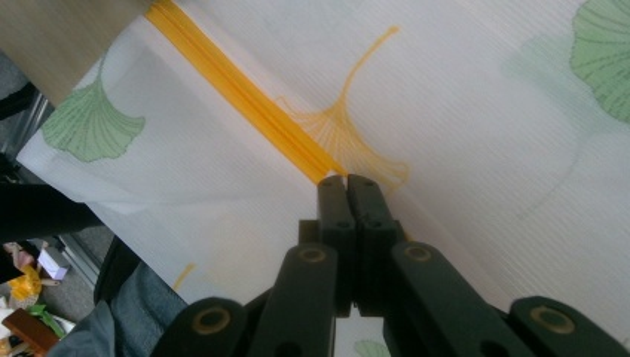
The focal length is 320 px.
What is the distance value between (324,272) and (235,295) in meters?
0.08

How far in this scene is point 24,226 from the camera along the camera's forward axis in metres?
0.28

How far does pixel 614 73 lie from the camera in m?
0.10

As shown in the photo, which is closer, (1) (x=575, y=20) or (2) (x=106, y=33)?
(1) (x=575, y=20)

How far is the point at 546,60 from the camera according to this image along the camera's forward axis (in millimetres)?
107

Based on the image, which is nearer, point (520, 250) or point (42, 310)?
point (520, 250)

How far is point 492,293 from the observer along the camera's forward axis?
101mm

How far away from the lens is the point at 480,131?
4.46 inches

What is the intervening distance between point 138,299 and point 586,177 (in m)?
0.26

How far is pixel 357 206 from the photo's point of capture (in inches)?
3.34

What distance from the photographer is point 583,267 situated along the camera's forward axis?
10.7 centimetres

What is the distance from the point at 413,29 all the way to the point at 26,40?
7.60 inches

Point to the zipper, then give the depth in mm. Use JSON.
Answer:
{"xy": [245, 95], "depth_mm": 133}

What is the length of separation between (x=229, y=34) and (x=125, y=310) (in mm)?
206

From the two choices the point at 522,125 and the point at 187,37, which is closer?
the point at 522,125

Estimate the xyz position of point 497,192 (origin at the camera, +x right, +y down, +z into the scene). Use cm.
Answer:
(6.4, 0.5, 11.3)

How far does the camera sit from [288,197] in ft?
0.38

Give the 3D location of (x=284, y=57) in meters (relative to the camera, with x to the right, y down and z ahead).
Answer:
(-0.012, -0.049, 0.131)
